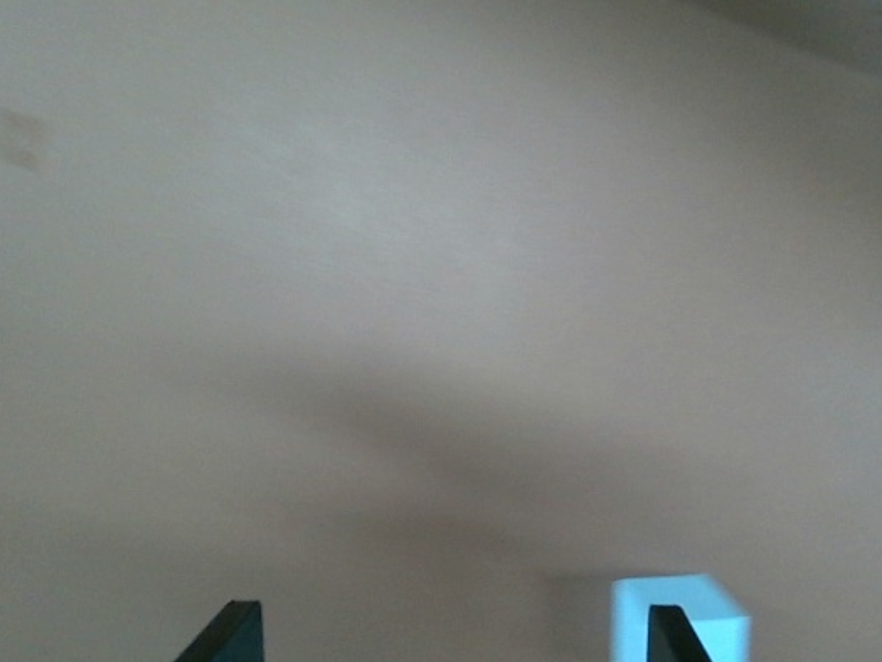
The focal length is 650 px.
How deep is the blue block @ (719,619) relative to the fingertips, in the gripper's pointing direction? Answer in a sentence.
The blue block @ (719,619) lies ahead of the gripper tips, along the gripper axis, by 220 millimetres.
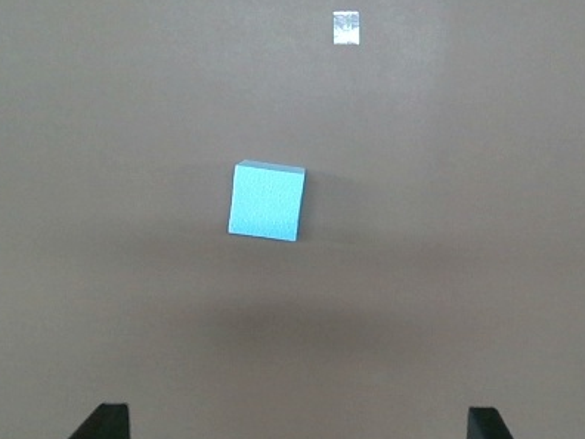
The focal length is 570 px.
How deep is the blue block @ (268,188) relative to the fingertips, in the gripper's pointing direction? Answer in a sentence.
The blue block @ (268,188) lies ahead of the gripper tips, along the gripper axis, by 344 millimetres.
